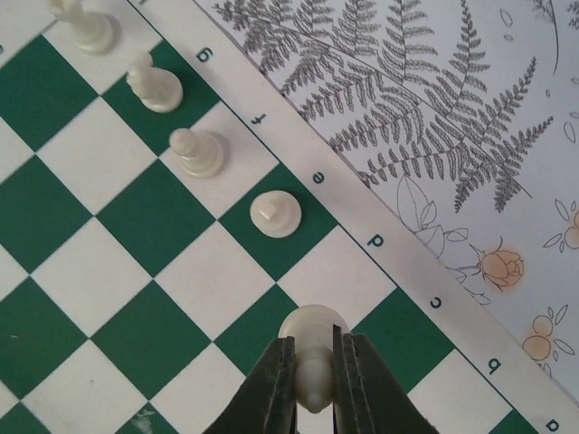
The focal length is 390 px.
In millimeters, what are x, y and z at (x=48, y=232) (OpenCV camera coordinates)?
(-103, 7, 171)

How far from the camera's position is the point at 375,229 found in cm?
16.7

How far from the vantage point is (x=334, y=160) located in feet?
0.552

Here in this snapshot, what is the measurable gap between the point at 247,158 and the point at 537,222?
132mm

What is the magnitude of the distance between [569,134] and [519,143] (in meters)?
0.024

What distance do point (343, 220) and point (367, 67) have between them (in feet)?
0.226

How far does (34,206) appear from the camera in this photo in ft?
0.563

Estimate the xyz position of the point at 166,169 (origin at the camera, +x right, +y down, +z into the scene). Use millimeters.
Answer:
(-53, -20, 171)

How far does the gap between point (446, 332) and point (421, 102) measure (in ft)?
0.334

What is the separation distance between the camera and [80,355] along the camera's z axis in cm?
16.8

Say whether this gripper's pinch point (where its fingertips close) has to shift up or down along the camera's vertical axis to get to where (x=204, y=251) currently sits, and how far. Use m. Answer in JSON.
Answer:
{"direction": "up", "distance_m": 0.020}

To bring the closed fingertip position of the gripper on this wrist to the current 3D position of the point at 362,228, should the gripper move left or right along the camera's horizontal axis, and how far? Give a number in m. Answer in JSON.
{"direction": "right", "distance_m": 0.024}

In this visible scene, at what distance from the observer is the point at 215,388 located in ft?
0.546

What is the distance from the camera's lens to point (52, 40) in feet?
0.572

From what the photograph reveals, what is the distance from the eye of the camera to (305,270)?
16.7 cm

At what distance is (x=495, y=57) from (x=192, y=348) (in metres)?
0.186

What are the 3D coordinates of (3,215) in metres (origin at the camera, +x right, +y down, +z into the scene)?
(-0.122, -0.001, 0.172)

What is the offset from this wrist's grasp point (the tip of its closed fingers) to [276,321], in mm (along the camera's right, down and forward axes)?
(-13, 10, 72)

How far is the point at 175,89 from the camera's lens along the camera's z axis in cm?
16.7

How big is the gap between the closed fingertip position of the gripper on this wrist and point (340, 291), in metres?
0.073

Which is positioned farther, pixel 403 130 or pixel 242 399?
pixel 403 130

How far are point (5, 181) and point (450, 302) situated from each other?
19.9 centimetres

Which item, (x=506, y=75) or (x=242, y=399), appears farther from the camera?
(x=506, y=75)

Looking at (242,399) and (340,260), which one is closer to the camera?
(242,399)

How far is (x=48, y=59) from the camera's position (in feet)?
0.571
